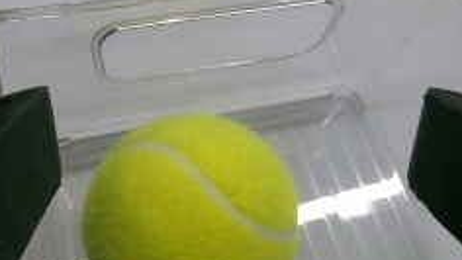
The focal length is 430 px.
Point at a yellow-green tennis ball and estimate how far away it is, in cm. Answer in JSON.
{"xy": [190, 239], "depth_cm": 10.8}
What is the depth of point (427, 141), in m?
0.093
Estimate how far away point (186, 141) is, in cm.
11.7
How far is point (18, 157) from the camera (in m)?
0.082
